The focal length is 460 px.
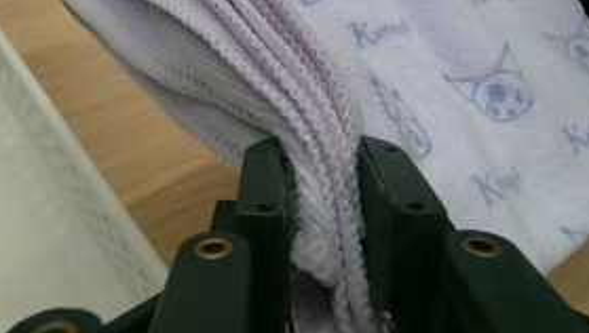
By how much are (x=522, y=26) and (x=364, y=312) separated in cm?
13.4

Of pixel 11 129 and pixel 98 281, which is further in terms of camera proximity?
pixel 11 129

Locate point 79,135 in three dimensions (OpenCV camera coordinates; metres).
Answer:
(-0.141, -0.020, 0.293)

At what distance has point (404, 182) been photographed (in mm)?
85

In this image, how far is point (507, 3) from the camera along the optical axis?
0.17 metres

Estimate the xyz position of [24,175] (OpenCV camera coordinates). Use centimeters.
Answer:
(-16.3, 0.6, 26.9)

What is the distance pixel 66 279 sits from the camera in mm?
236

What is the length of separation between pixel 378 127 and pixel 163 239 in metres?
0.18

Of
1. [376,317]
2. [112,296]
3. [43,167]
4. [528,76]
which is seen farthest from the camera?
[43,167]

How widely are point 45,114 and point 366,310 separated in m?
0.17

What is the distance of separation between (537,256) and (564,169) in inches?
1.36

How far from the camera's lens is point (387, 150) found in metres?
0.10

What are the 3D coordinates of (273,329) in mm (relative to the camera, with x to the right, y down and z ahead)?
(-4, 29, 81)

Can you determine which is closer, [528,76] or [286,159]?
[286,159]

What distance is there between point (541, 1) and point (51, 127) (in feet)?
0.69

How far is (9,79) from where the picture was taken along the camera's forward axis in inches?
9.66

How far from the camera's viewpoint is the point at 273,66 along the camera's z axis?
94 mm

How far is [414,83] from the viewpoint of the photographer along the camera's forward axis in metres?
0.14

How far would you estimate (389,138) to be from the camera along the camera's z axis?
0.12m

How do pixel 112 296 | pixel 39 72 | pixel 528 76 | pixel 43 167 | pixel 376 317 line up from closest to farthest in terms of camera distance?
pixel 376 317, pixel 528 76, pixel 112 296, pixel 43 167, pixel 39 72

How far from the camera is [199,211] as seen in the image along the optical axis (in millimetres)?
269

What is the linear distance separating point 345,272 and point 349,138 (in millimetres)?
28

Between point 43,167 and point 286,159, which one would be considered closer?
point 286,159
